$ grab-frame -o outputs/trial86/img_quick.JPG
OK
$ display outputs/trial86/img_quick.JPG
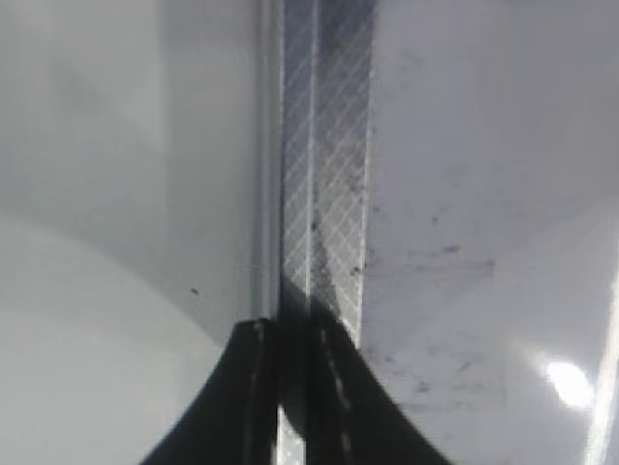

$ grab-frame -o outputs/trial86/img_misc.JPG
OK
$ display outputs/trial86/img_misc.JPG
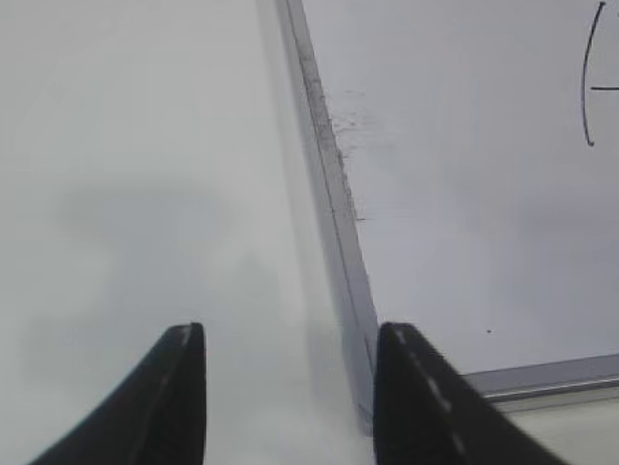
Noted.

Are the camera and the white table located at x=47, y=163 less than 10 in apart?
no
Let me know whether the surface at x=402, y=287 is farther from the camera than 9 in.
yes
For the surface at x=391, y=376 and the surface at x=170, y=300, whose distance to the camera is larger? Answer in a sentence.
That's the surface at x=170, y=300.
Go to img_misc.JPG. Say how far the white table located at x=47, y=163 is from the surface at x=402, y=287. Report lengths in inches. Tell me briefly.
About 9.2 in, straight-line.
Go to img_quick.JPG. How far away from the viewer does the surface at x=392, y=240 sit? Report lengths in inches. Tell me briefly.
Maybe 4.8 in.
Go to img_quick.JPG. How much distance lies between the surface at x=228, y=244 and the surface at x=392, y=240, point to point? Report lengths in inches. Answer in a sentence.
The distance is about 1.2 in.
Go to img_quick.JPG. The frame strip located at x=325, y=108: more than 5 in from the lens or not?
no
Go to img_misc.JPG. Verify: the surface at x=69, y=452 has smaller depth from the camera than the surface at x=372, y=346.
yes
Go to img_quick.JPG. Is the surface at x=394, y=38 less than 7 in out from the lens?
yes
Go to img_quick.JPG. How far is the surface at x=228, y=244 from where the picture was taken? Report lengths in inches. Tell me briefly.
Around 4.8 in.
